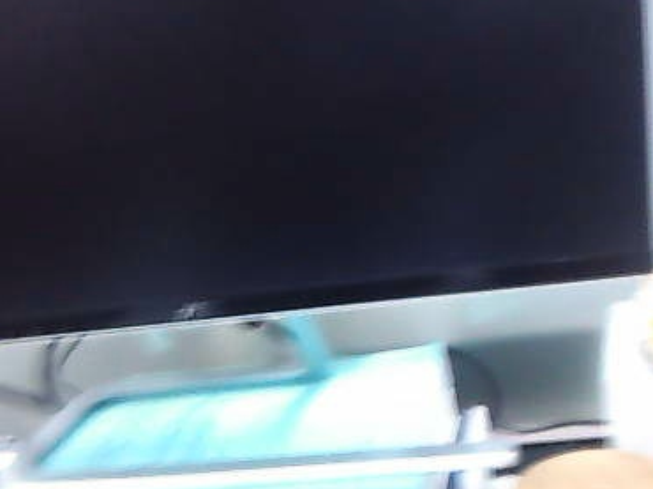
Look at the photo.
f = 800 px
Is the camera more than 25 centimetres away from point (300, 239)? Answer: Yes
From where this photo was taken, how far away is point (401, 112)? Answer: 42.8 centimetres
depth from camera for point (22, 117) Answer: 47.3 centimetres
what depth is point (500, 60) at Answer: 41.0 centimetres
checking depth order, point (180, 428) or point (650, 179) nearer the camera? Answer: Point (650, 179)
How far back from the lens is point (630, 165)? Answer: 41.0 centimetres
